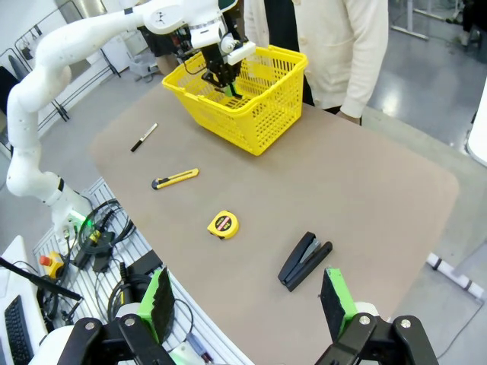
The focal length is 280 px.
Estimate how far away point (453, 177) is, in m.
0.518
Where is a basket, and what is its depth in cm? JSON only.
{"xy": [253, 121], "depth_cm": 60.0}
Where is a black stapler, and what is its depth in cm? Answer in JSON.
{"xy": [310, 251], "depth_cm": 51.4}
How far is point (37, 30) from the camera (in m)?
2.689
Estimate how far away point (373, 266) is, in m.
0.480
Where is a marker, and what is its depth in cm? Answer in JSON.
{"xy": [141, 141], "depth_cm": 91.0}
